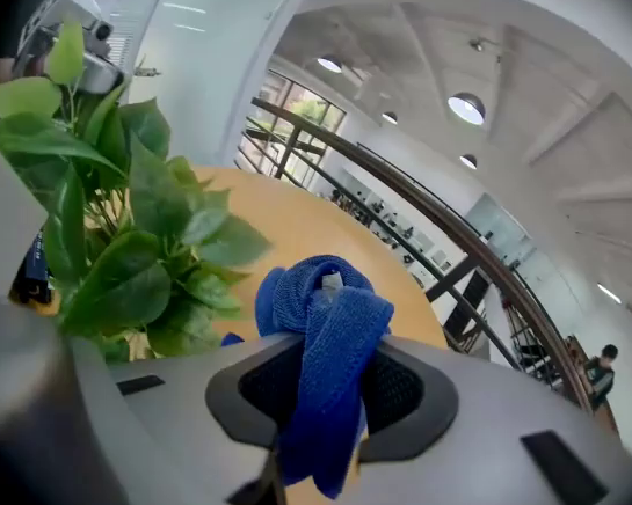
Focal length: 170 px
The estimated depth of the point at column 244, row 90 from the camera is 47.6 in.
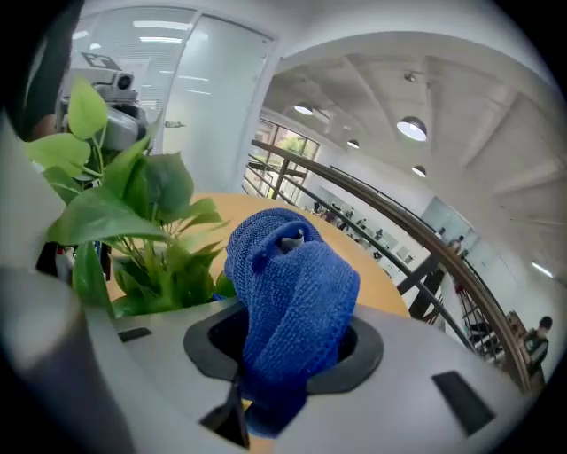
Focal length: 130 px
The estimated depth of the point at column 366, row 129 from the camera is 167.7 in.
